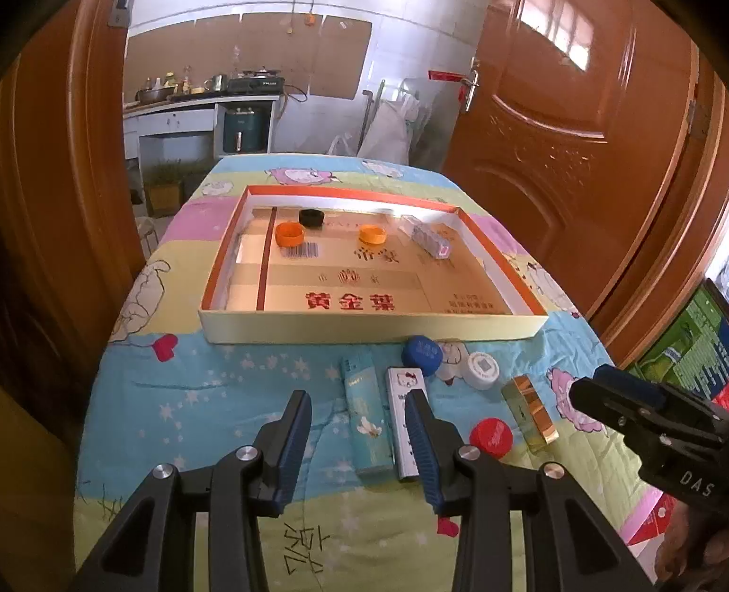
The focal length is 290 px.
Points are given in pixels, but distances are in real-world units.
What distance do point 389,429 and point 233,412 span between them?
9.6 centimetres

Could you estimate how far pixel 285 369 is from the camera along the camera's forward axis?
0.185 metres

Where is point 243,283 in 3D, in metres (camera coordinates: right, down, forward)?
(-0.104, -0.012, 0.236)

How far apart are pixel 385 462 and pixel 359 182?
1.494 feet

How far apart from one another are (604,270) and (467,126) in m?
0.737

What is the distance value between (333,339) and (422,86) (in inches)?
88.58

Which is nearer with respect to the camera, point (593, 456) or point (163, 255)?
point (593, 456)

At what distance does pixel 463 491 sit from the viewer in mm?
62

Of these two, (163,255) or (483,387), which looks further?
(163,255)

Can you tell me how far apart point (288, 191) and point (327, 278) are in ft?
0.524

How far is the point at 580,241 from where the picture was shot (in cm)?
54.9

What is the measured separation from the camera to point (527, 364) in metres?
0.232

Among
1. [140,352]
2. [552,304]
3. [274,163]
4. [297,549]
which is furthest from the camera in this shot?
[274,163]

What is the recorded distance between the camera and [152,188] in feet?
4.493

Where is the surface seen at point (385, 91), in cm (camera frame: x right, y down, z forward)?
(15.5, -152.0, 175.8)

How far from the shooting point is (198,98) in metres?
1.110

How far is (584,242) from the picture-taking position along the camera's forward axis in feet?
1.757

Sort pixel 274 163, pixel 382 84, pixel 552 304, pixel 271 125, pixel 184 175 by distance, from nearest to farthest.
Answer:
pixel 552 304, pixel 274 163, pixel 271 125, pixel 184 175, pixel 382 84

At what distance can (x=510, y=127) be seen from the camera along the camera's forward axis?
0.717m

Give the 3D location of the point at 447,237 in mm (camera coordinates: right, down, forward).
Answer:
(112, -80, 379)

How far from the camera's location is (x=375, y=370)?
18.8 centimetres

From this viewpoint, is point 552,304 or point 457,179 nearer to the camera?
point 552,304

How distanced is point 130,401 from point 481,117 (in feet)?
3.770
